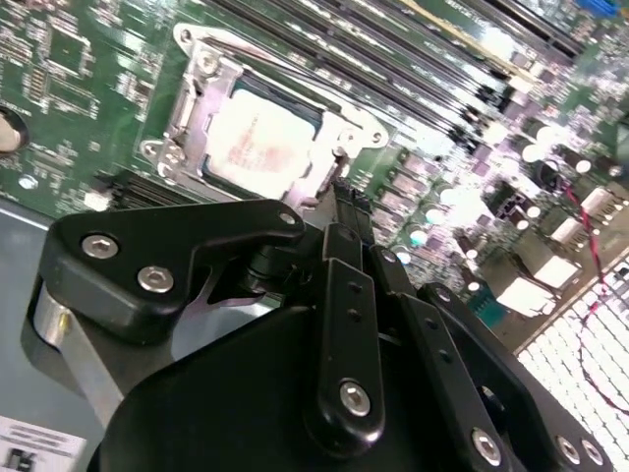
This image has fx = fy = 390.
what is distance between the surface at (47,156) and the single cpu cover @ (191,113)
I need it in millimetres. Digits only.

81

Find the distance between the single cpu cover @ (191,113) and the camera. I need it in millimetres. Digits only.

174

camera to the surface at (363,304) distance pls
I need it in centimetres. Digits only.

8.7

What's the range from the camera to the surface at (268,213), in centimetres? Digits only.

10.9

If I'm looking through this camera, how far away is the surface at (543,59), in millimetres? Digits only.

163

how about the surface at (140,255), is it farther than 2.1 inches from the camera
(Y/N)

Y

